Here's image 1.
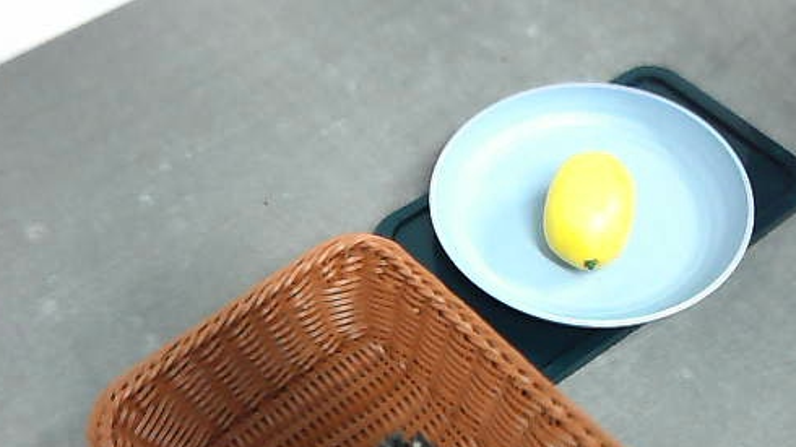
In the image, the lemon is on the right.
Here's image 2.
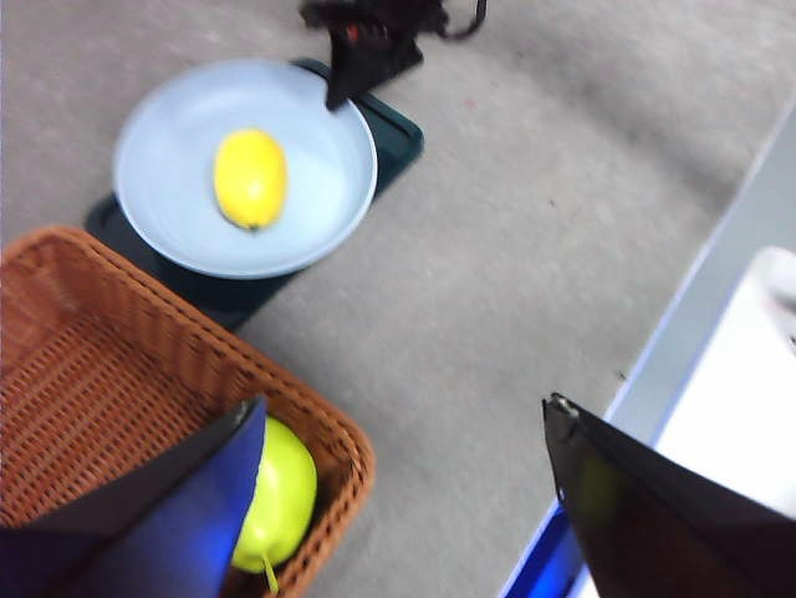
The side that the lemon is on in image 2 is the left.
